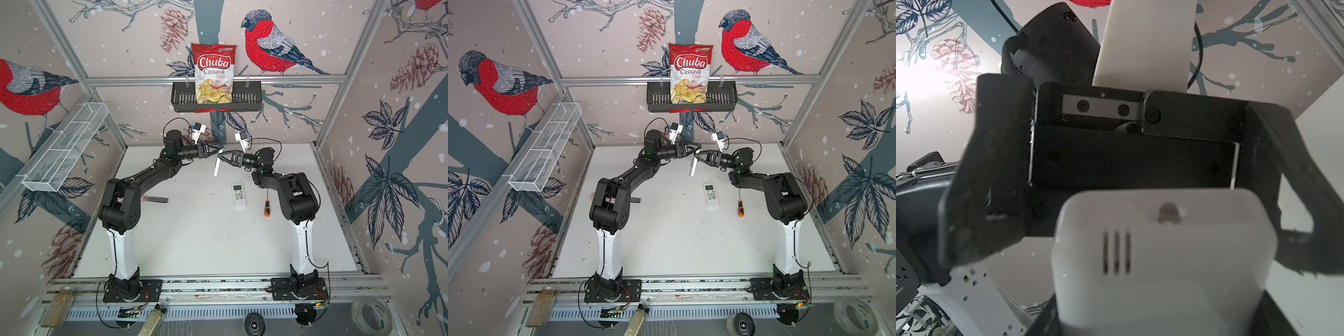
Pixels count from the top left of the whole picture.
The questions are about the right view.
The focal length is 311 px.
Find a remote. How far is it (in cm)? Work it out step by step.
Location: (1164, 274)
Edges: (1056, 297), (1261, 297)
Apparent size = 1261 − 1056 = 205 px
Physical size ≈ 4.9 cm
Depth = focal length × physical size / apparent size = 311 × 4.9 / 205 = 7.4 cm
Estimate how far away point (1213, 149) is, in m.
0.155
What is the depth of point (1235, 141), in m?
0.153
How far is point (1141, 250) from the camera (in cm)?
6.8
